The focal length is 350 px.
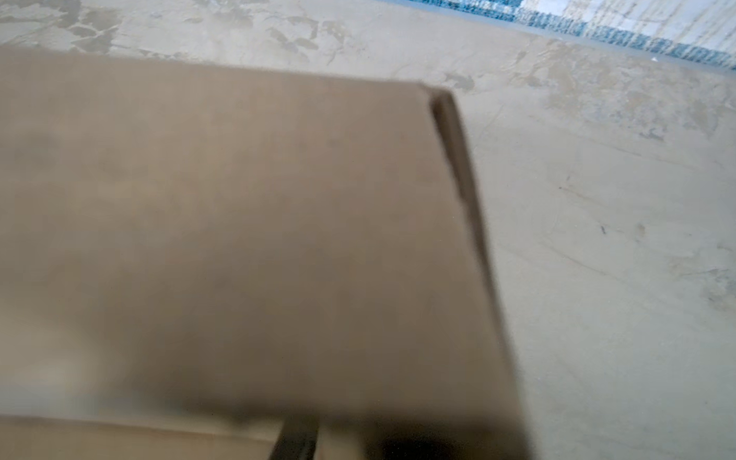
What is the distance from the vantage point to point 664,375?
19.6cm

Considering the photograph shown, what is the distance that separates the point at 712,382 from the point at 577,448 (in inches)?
3.29

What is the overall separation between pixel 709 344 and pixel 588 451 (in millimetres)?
93

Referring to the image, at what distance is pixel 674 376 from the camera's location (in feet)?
0.644

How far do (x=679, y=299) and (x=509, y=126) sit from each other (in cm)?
13.4

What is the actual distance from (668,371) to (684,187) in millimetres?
120

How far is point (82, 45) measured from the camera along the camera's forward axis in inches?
9.25

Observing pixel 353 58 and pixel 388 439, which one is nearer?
pixel 388 439

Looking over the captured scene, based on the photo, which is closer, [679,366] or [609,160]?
[679,366]

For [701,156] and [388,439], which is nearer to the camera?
[388,439]

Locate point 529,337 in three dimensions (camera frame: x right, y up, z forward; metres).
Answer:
(0.083, -0.052, 0.195)

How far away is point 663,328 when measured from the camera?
20.6 centimetres

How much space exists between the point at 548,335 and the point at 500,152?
0.360 ft

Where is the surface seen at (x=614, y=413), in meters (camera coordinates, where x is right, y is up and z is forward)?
(0.118, -0.082, 0.186)

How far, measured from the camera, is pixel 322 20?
27.2 cm

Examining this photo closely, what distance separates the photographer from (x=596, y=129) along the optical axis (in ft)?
0.847

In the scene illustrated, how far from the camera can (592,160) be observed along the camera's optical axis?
9.71 inches

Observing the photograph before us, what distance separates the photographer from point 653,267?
220 mm

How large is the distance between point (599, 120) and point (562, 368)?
0.560ft

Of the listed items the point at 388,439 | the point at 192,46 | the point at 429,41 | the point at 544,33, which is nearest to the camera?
the point at 388,439

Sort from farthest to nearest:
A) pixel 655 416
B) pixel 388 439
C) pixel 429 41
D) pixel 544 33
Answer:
pixel 544 33 > pixel 429 41 > pixel 655 416 > pixel 388 439

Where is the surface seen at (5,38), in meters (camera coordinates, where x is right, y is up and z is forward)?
(-0.264, 0.130, 0.229)

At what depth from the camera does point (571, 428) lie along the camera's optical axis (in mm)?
180
